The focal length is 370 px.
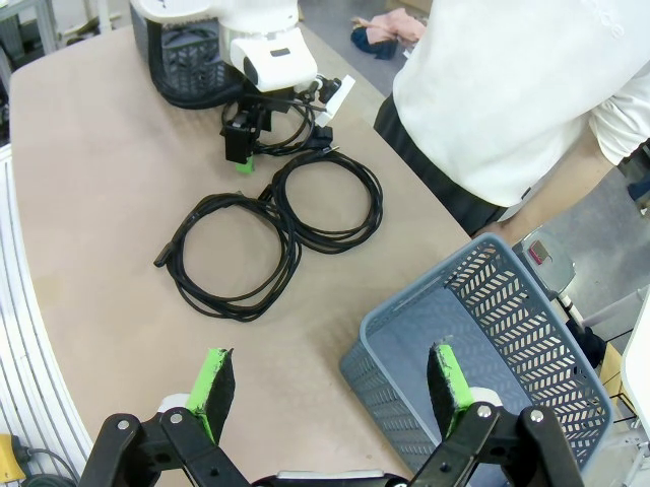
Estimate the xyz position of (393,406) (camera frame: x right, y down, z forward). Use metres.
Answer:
(0.065, 0.149, 0.324)

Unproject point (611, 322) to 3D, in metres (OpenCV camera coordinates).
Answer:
(1.523, 0.382, 1.494)

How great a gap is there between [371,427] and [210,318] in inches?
8.97

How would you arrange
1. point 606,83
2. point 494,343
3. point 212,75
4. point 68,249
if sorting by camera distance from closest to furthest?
point 606,83
point 68,249
point 494,343
point 212,75

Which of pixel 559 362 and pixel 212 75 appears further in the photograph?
pixel 212 75

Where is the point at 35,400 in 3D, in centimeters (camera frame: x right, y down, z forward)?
(-35.4, 18.3, 31.8)

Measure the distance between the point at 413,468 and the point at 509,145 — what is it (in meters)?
0.458

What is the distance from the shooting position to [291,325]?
431 millimetres

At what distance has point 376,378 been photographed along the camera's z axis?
1.080 feet

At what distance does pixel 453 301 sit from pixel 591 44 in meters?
0.392

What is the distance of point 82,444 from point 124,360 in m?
0.119

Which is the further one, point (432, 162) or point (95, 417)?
point (432, 162)

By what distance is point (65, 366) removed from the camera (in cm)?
33.8

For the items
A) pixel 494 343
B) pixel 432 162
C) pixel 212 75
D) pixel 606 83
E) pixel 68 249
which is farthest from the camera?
pixel 432 162

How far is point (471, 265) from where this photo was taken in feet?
1.447

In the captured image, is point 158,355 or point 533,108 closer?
point 158,355

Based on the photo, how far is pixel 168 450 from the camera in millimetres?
85

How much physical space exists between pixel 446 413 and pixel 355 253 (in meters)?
0.395

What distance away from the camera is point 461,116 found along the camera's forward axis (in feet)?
1.684

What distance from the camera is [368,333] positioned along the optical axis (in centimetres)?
39.9

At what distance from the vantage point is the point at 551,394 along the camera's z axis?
1.317 feet

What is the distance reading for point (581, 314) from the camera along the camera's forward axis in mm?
1701

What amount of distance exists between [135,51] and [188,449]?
0.809 metres
